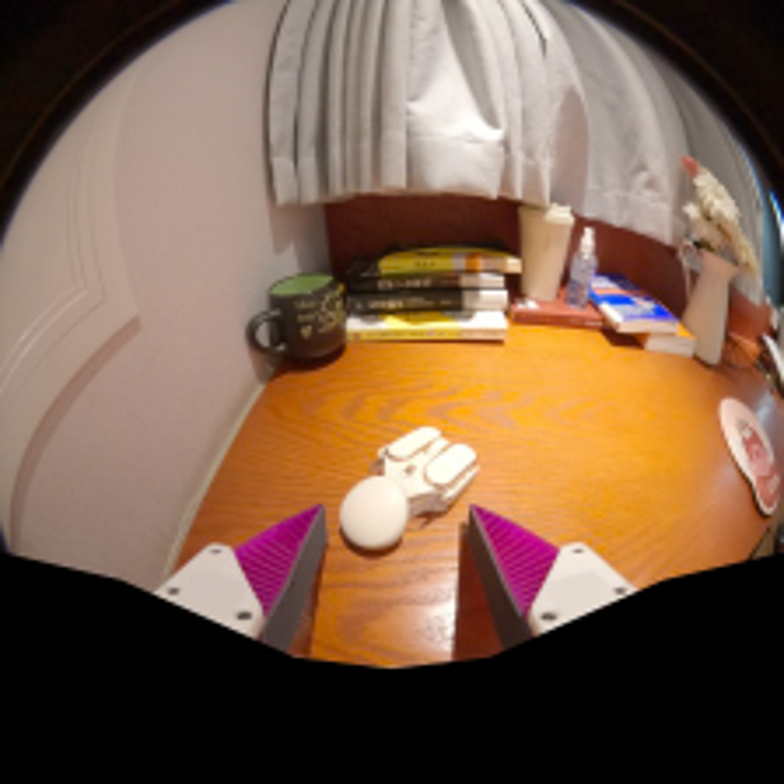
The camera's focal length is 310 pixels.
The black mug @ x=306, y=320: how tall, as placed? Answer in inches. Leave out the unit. 3.9
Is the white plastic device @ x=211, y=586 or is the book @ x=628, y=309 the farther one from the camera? book
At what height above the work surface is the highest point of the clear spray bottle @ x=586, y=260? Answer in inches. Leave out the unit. 5.8
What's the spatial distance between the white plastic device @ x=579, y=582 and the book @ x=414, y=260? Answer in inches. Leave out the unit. 16.4
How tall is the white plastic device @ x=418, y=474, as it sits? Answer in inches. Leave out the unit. 1.3
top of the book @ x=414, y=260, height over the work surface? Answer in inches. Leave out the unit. 3.7
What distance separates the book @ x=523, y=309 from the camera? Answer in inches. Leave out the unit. 16.4
